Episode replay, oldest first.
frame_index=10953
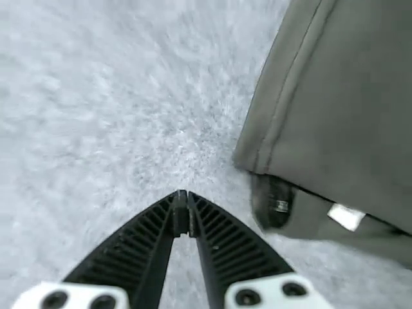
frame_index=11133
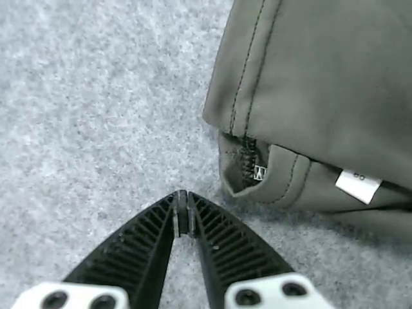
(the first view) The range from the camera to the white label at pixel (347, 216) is 0.172 metres.
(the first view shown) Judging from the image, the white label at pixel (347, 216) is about 0.020 metres long.
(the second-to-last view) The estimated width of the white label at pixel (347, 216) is 0.011 metres.
